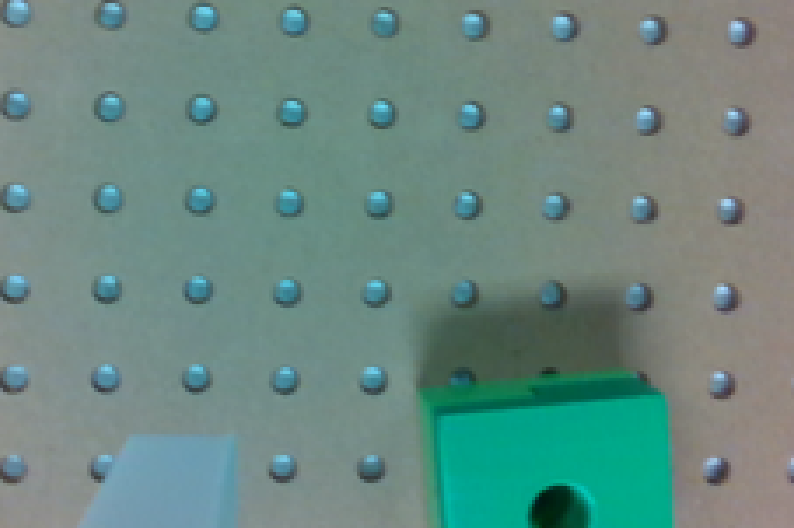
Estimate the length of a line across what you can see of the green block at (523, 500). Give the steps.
Physical size ≈ 6.2 cm
Edges: (432, 507), (669, 489)
Size in pixels = sqrt((669 - 432)^2 + (507 - 489)^2) = 238 px
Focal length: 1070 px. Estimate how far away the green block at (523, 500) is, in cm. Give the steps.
Distance = focal length * physical size / size in pixels = 1070 * 6.2 / 238 = 27.9 cm
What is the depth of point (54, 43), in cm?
29.4
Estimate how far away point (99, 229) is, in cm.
29.9
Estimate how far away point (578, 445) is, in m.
0.280
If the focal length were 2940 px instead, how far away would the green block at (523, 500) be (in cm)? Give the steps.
Distance = focal length * physical size / size in pixels = 2940 * 6.2 / 238 = 76.6 cm
